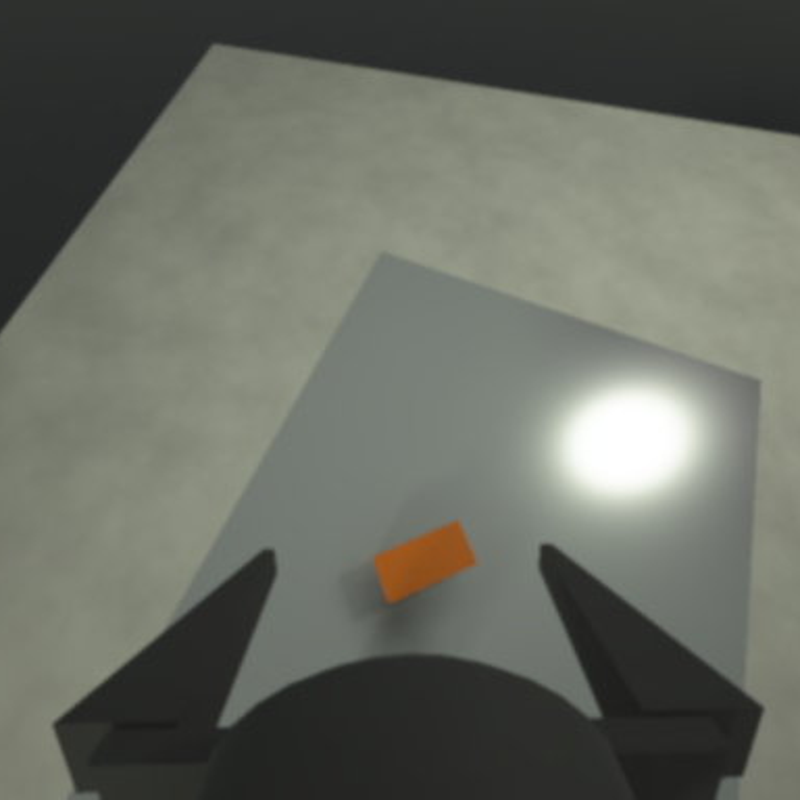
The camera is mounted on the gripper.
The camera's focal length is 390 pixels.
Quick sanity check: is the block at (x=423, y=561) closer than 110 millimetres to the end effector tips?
Nope
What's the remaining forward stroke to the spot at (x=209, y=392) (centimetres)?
24 centimetres
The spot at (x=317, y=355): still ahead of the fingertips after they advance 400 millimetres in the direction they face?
Nope
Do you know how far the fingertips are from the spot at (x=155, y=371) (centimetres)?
34 centimetres
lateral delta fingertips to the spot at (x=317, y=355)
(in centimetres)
Left 8 centimetres
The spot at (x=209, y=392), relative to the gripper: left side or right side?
Left
